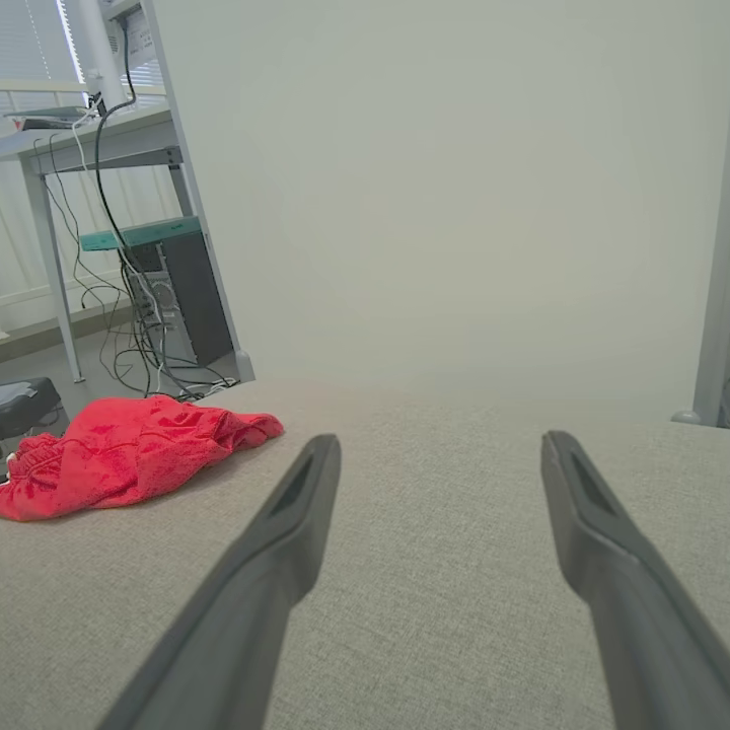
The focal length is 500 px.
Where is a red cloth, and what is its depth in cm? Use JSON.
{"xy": [135, 447], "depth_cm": 38.9}
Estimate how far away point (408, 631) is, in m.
0.24
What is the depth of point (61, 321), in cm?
168.7
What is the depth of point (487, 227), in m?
0.74
